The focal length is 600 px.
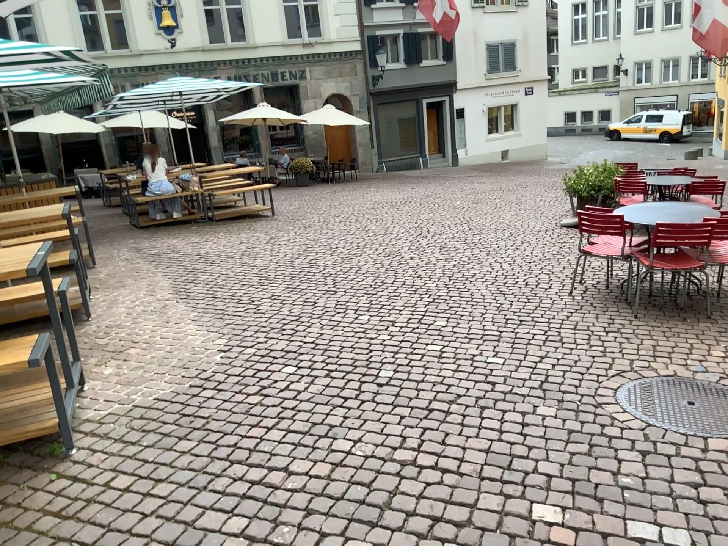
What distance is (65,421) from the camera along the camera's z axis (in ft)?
9.91

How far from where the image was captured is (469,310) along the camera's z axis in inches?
193

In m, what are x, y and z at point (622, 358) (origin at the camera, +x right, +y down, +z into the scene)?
(1.69, 0.54, 3.85)

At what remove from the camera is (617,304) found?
4.93 m

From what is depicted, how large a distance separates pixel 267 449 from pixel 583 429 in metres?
1.54

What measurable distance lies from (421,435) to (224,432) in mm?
986

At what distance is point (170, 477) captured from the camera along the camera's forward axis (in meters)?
2.66

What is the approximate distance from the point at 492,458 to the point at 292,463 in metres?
0.90

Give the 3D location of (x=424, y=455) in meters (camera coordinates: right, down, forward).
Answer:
(0.30, 0.83, 2.77)

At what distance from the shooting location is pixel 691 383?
3.47 m

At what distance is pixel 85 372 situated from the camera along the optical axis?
12.6 feet

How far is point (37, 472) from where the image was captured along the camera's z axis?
2.80 meters

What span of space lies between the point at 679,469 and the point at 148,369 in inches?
120

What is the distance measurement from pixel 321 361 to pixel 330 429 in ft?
3.07

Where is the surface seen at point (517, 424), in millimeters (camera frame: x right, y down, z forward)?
(803, 756, 3033)

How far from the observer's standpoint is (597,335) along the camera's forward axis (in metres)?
4.26

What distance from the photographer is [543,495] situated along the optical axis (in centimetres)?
245
